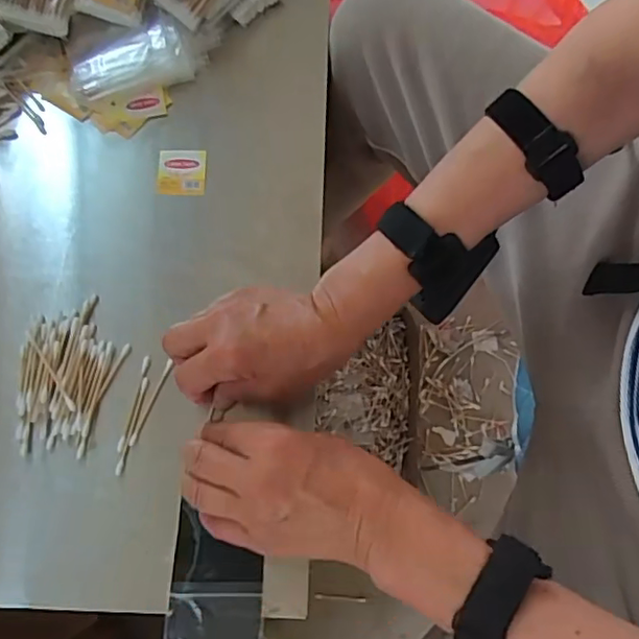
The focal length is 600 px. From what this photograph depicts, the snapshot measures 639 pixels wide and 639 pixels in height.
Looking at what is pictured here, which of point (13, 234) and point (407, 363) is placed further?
point (407, 363)

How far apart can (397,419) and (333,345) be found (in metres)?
0.517

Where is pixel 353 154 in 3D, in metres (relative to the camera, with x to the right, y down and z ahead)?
(0.035, -0.169, 0.607)

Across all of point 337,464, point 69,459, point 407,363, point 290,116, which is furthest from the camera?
point 407,363

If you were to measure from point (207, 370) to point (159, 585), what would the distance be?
0.156 meters

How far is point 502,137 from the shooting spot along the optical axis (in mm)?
338

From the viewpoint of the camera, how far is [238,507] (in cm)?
35.3

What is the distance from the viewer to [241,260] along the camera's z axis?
47.9 centimetres

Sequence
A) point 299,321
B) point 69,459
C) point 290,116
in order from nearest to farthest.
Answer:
point 299,321 < point 69,459 < point 290,116

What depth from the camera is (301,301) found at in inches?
15.68

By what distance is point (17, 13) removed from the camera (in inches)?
19.45

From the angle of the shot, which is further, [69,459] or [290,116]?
[290,116]

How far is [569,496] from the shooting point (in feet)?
1.218

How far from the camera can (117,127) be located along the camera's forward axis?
1.682ft

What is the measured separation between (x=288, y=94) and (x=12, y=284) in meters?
0.293

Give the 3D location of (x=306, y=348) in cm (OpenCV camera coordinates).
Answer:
(-0.8, 1.8, 37.4)

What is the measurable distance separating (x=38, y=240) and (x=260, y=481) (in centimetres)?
28.2

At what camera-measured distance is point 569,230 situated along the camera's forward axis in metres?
0.432

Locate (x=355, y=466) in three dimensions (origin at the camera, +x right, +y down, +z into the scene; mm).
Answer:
(21, 86, 351)

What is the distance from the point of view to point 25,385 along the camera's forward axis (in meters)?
0.440

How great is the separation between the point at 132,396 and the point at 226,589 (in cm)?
15.2

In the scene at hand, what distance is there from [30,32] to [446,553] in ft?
1.729

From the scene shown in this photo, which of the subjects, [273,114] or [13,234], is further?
[273,114]
